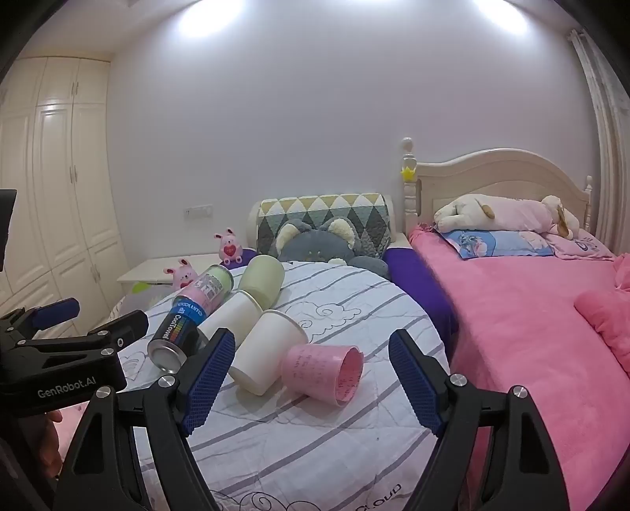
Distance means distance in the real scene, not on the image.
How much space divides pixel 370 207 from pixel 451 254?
445mm

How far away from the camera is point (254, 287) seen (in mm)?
391

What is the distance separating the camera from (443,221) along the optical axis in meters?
1.009

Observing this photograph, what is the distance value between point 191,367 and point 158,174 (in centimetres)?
175.2

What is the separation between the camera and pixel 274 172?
4.114 ft

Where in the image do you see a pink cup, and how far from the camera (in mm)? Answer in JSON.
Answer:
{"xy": [323, 372], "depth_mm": 213}

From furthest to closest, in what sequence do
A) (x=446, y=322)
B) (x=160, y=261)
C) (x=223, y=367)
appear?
(x=160, y=261) → (x=446, y=322) → (x=223, y=367)

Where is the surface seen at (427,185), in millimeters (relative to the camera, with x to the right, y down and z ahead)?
(617, -445, 1125)

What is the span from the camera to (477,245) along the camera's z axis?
85.9 centimetres

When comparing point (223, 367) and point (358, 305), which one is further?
point (358, 305)

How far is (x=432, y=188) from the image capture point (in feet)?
3.697

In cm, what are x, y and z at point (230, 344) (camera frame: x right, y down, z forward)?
(-3.9, 3.6, 11.0)

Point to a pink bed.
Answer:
[532, 315]

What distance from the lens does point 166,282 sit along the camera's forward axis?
1.227 m

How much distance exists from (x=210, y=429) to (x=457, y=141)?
149.9 centimetres

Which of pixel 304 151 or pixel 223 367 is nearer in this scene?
pixel 223 367

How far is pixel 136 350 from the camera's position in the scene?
31.3 centimetres

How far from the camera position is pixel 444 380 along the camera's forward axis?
0.071 meters

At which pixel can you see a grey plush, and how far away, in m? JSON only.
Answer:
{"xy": [319, 246], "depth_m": 1.023}

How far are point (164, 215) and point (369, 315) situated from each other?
64.29 inches
